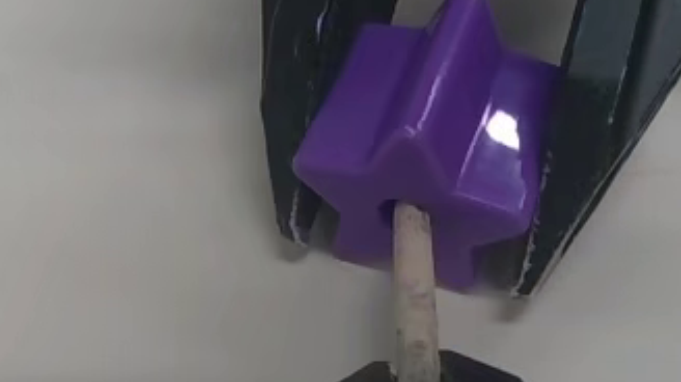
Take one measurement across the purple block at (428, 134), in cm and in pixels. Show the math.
Physical size ≈ 3.3 cm
Endpoints: (336, 85), (538, 192)
Size in the image = √((538 - 336)² + (192 - 85)²) = 229 px
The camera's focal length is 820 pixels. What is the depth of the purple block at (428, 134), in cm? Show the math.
Distance from the camera = focal length · physical size / size in the image = 820 · 3.3 / 229 = 11.8 cm
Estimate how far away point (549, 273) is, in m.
0.120
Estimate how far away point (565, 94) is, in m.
0.108
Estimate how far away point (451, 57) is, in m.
0.110
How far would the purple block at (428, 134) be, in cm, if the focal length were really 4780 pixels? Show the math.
Distance from the camera = focal length · physical size / size in the image = 4780 · 3.3 / 229 = 68.9 cm
